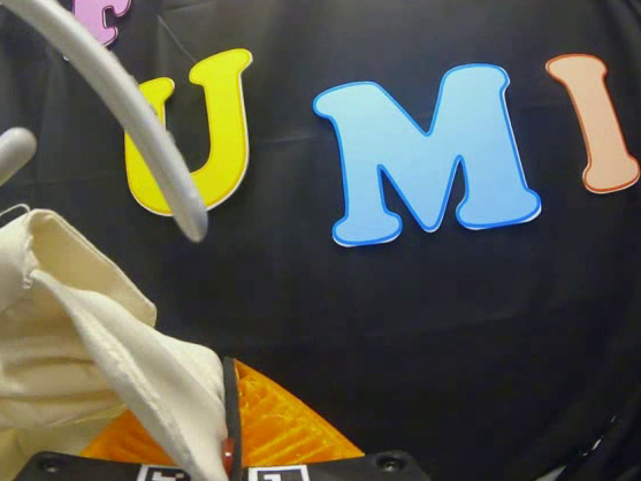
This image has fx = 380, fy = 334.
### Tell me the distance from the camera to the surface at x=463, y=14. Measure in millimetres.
512 mm.

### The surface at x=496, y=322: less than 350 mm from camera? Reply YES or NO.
NO.

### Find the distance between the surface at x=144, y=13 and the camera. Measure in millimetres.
574 mm.

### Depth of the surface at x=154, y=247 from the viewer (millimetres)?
561 mm.

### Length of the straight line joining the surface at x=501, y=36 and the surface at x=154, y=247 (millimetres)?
748 mm.

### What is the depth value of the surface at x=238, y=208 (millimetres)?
549 mm.

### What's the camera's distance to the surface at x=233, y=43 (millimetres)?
554 mm.

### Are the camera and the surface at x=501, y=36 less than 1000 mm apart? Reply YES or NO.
YES.

